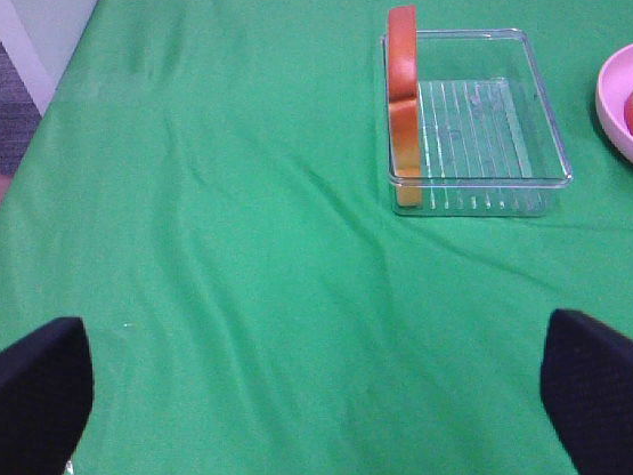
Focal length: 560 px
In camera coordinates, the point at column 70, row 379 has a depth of 11 centimeters.
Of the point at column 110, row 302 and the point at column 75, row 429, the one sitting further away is the point at column 110, row 302.
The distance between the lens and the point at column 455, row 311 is 40 centimeters.
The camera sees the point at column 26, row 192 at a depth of 49 centimeters.
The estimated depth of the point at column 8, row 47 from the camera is 52 centimeters.
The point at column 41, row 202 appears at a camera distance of 48 centimeters.
